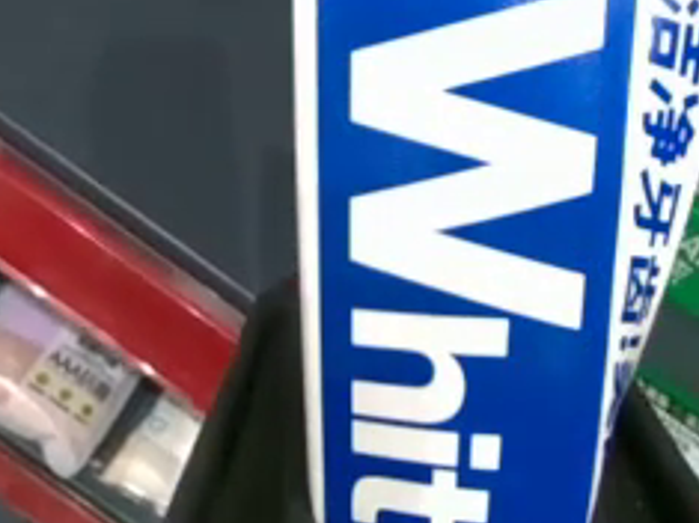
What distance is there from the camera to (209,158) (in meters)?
0.346

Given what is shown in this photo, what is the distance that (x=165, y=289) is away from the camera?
323 mm

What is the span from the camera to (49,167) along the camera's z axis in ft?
1.074

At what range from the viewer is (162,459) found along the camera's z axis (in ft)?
2.284

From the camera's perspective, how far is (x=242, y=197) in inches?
13.54

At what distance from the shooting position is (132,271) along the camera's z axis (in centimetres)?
32.3

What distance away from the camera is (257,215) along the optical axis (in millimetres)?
343

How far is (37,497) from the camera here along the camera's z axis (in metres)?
0.697

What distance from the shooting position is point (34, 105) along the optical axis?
331mm
